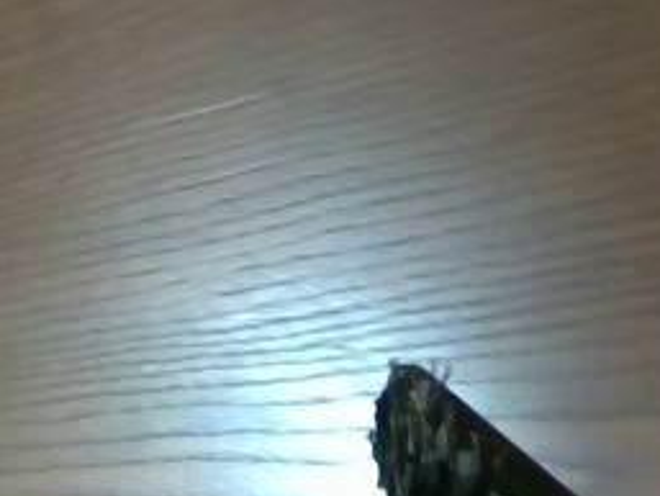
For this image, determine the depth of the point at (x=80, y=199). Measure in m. Looks like 0.234 metres.
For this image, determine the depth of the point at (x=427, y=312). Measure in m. Looks like 0.236 metres.
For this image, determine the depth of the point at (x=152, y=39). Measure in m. Looks like 0.217 metres.
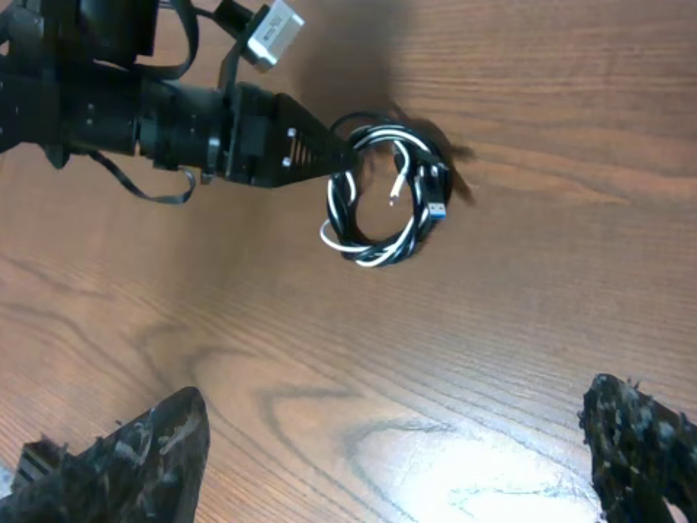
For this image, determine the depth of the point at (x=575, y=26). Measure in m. Looks like 0.332 metres.
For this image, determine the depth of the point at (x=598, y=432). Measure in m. Looks like 0.087 metres.
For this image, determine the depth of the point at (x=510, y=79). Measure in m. Looks like 0.354 metres.
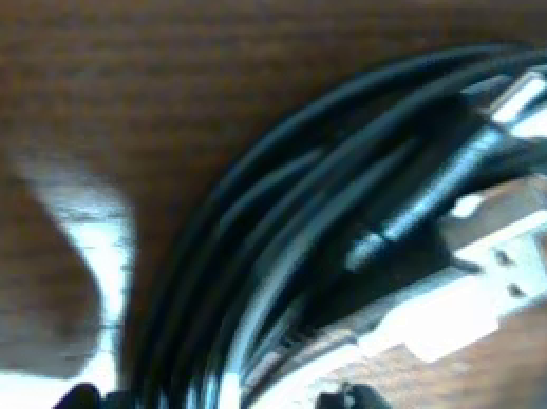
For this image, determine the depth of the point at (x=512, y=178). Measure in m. Looks like 0.094 metres.
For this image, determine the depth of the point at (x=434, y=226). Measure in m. Looks like 0.091 metres.
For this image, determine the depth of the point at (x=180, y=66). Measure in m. Looks like 0.089 metres.
